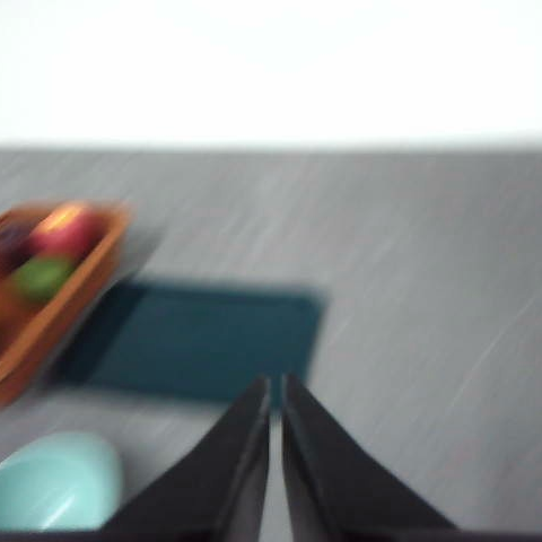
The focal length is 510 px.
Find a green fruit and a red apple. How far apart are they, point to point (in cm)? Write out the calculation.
Green fruit: pixel (42, 276), depth ≈ 57.9 cm
Red apple: pixel (67, 232), depth ≈ 61.2 cm
Offset in the image plane ≈ 5.4 cm
Depth offset = 61.2 − 57.9 = 3.3 cm
Straight-line distance = √(offset in the image plane² + depth offset²) = √(5.4² + 3.3²) = 6.3 cm
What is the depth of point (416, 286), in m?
0.578
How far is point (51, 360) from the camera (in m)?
0.550
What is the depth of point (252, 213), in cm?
73.3
